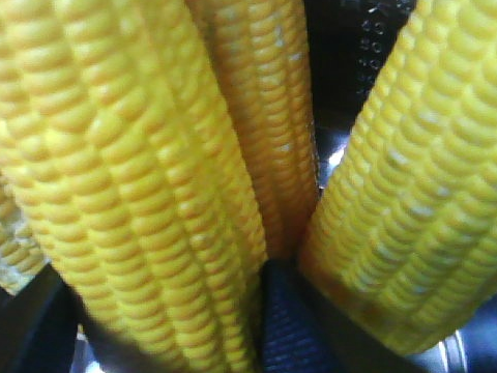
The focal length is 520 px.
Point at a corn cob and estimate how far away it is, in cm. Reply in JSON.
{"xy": [61, 50], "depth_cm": 7.2}
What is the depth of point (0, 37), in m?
0.072
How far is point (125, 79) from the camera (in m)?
0.076
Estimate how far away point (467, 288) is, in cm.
9.9
